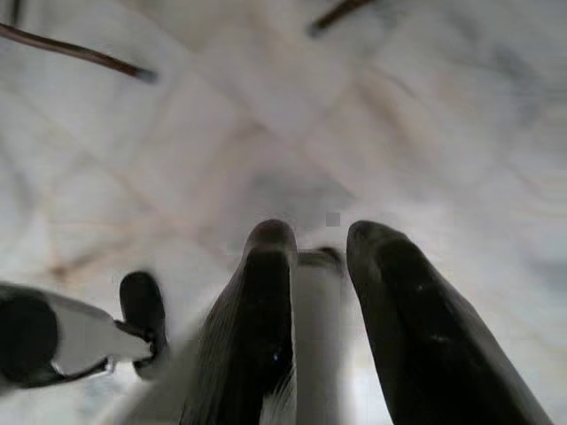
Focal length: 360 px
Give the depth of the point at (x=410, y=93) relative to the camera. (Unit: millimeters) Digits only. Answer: 649
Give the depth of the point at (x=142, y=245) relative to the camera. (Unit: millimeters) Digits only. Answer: 700
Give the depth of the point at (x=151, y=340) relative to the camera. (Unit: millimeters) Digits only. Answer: 618
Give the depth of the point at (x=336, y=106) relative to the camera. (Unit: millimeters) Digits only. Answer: 663
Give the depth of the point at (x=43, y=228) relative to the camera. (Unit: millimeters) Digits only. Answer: 766
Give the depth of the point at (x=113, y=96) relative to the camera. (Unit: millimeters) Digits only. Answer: 807
